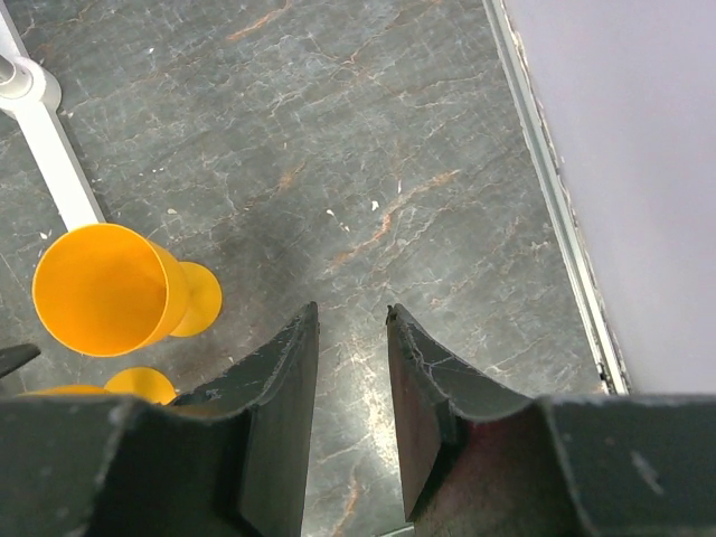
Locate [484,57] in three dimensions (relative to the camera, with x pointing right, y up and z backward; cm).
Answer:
(14.3, 23.9, -48.9)

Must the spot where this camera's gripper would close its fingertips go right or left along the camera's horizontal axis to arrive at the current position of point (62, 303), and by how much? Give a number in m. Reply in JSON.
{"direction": "left", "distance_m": 0.195}

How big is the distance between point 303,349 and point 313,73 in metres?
0.431

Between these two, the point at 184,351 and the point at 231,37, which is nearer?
the point at 184,351

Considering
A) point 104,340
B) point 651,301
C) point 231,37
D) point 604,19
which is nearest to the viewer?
point 104,340

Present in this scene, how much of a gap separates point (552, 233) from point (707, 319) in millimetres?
158

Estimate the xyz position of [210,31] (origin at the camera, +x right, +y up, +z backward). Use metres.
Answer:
(-0.158, 0.257, -0.467)

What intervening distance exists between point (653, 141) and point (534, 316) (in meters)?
0.196

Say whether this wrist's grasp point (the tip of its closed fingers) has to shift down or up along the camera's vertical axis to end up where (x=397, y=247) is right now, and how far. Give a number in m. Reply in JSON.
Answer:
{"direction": "up", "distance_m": 0.040}

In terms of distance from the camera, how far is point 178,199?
0.445 meters

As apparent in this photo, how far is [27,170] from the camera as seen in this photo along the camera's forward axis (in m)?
0.436

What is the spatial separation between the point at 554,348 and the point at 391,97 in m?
0.321

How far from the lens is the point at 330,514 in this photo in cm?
42.4

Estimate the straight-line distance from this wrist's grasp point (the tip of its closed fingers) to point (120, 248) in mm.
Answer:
242

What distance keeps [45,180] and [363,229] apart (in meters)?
0.324

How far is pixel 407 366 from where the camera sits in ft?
0.313

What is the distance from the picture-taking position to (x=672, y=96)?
0.353m

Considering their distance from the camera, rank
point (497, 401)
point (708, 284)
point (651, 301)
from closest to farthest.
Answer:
point (497, 401)
point (708, 284)
point (651, 301)

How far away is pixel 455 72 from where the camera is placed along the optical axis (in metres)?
0.484

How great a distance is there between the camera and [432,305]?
0.454 m

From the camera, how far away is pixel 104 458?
3.2 cm

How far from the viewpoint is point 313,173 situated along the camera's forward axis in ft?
1.506

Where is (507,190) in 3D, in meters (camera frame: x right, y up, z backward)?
(0.163, 0.086, -0.474)

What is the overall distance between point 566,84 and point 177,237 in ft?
1.445

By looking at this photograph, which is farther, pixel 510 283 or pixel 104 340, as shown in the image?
pixel 510 283

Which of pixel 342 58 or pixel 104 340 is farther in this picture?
pixel 342 58

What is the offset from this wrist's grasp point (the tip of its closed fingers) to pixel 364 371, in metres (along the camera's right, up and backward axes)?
(0.008, -0.086, -0.292)
